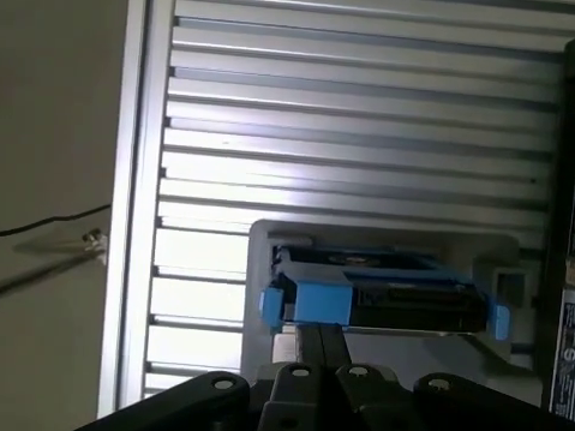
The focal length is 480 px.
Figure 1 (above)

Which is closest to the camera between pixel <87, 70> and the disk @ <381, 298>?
disk @ <381, 298>
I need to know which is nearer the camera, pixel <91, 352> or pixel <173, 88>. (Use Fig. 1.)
pixel <173, 88>
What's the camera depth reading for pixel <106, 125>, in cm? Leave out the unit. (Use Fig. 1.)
116.5
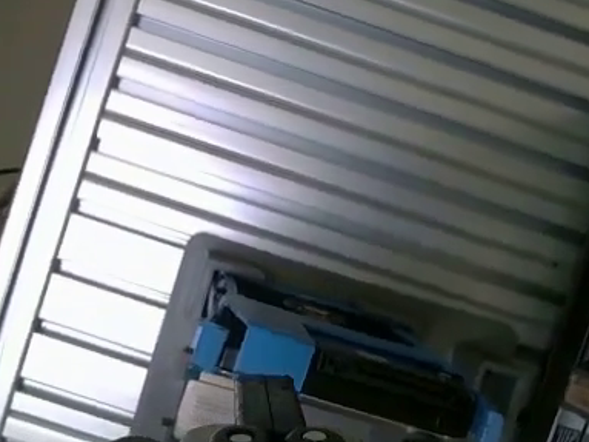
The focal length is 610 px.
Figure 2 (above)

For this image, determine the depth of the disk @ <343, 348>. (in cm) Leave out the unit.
23.8
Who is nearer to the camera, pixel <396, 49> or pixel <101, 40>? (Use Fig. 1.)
pixel <396, 49>
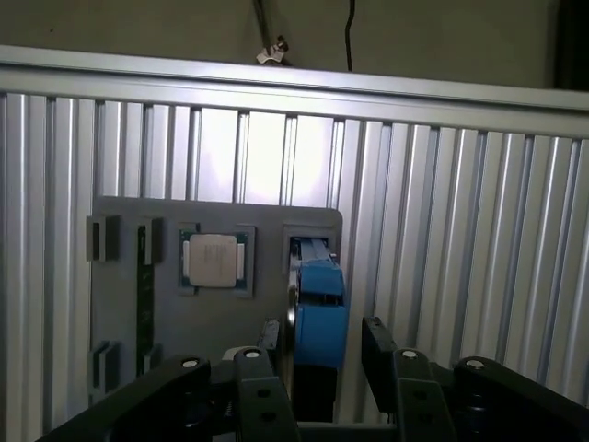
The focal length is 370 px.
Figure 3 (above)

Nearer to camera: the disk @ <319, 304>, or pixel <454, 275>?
disk @ <319, 304>
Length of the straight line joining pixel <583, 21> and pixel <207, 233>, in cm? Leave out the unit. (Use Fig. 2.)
26.9
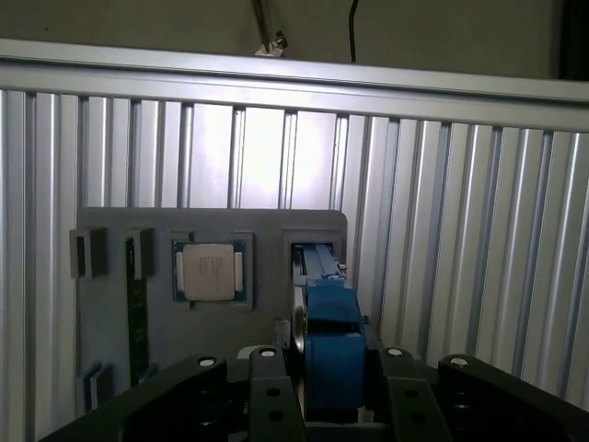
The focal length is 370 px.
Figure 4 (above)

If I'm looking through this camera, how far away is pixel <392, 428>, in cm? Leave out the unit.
8.0
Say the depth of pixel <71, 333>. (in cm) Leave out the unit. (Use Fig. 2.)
36.7
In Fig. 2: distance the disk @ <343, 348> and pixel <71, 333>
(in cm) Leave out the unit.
20.5
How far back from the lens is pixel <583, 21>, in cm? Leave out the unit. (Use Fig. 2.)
40.0
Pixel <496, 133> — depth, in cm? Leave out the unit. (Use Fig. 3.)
30.0
